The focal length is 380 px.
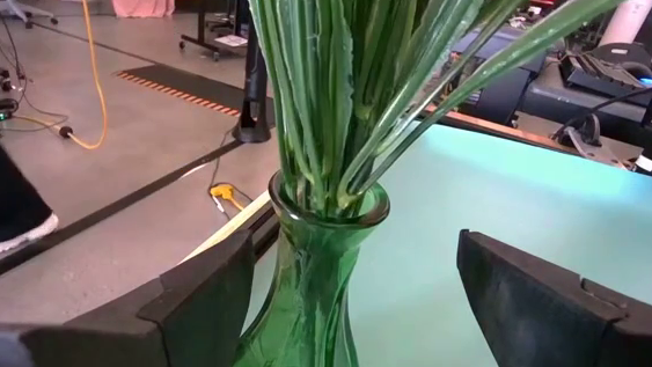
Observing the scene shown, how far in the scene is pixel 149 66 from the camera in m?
3.204

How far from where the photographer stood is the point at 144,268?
1324 millimetres

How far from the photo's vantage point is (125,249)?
1.388 metres

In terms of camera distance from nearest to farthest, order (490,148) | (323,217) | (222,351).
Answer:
(222,351) < (323,217) < (490,148)

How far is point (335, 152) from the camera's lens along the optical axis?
96 millimetres

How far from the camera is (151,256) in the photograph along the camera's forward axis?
4.528 ft

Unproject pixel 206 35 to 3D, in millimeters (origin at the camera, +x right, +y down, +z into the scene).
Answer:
(-1277, -1587, 3987)

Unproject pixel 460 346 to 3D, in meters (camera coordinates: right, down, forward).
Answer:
(0.080, 0.098, 0.224)

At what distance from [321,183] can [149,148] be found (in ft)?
7.161

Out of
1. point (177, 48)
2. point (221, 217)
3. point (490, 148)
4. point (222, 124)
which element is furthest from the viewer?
point (177, 48)

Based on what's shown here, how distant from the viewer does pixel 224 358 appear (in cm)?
8.3

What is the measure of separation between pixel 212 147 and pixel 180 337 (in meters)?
2.225

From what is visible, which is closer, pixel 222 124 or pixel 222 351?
pixel 222 351

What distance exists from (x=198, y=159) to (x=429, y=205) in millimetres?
1860

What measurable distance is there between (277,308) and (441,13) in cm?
10.2

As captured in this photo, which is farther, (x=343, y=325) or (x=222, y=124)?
(x=222, y=124)

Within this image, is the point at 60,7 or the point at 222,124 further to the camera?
the point at 60,7

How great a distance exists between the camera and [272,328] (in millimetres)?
132

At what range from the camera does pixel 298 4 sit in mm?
83

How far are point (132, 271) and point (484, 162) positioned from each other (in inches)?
49.49

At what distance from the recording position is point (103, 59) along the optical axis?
3141mm

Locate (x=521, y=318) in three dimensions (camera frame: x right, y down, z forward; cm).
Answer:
(4.1, 2.8, 7.8)

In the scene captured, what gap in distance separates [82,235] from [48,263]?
16.2cm
